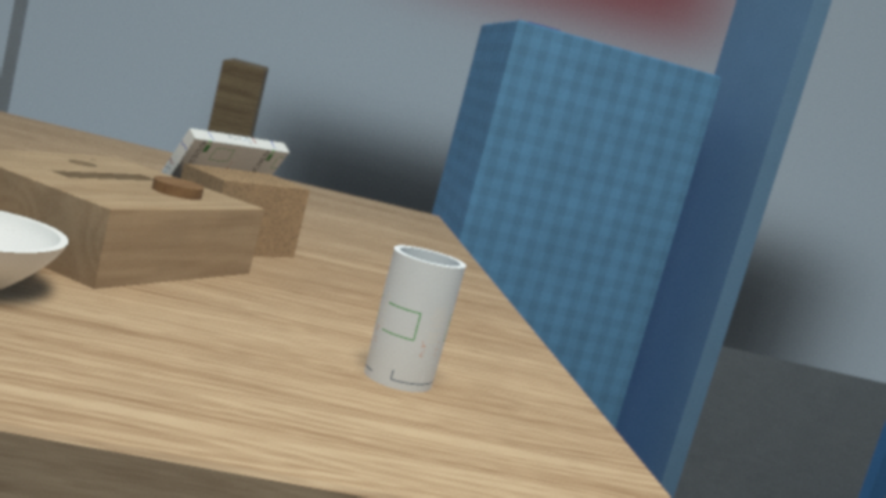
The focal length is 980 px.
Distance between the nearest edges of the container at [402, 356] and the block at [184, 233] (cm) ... 14.4 cm
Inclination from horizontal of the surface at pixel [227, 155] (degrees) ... 59 deg
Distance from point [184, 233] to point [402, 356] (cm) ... 17.2 cm
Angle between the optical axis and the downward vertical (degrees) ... 81 deg
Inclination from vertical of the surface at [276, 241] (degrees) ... 0 deg
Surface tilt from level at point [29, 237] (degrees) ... 55 deg
